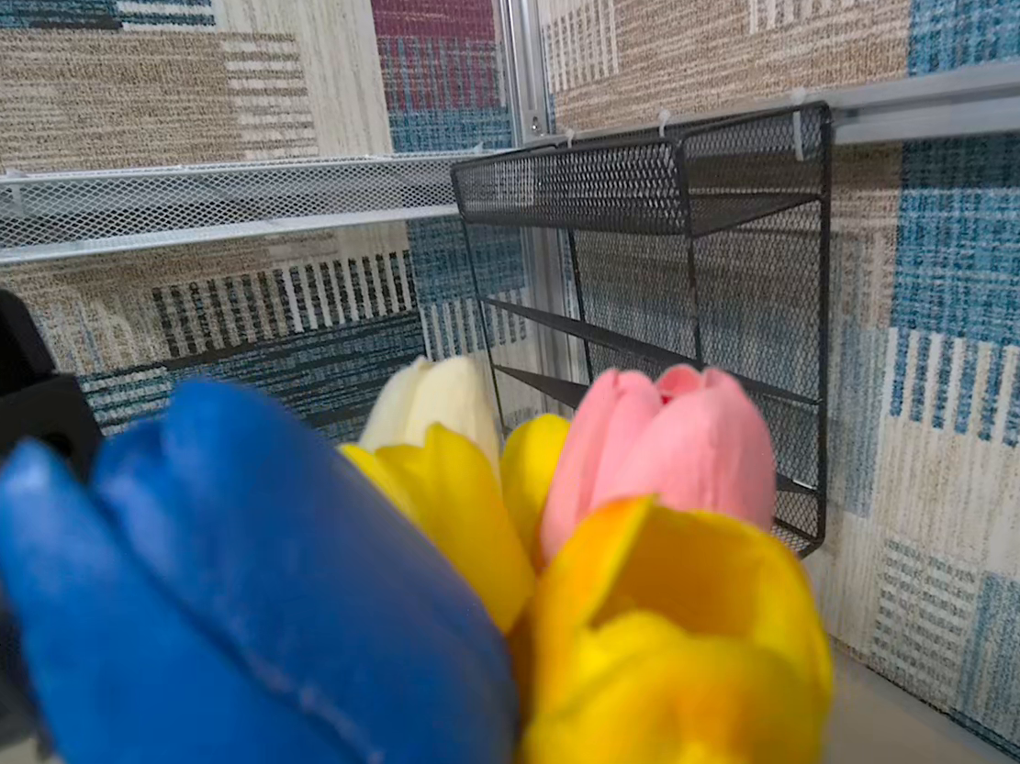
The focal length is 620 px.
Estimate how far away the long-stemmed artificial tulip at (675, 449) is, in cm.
9.3
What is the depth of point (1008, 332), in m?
0.37
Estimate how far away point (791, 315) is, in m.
0.48
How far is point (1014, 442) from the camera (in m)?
0.39
